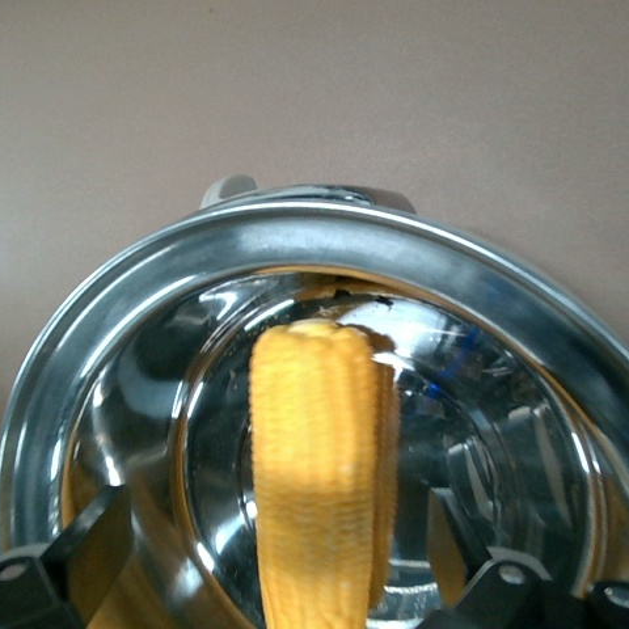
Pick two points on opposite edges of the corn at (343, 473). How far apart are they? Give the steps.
True size ≈ 5.2 cm
Opposite edges: (253, 473), (396, 473)
Size in the image = 396 - 253 = 143 px
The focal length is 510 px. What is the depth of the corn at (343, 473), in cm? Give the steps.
Distance = focal length · true size / size in the image = 510 · 5.2 / 143 = 18.5 cm
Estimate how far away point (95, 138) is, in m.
0.332
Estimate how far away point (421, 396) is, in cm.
21.5
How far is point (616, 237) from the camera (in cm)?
23.1
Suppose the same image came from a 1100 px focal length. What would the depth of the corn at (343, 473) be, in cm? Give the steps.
Distance = focal length · true size / size in the image = 1100 · 5.2 / 143 = 40.0 cm
